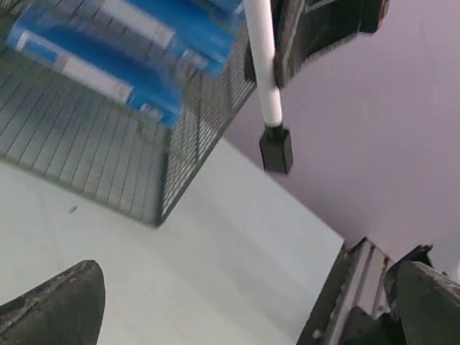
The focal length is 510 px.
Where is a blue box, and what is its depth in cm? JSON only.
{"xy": [138, 84], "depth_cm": 47.6}
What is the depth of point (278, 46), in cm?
20.9
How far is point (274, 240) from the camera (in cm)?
66.4
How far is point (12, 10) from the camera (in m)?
0.460
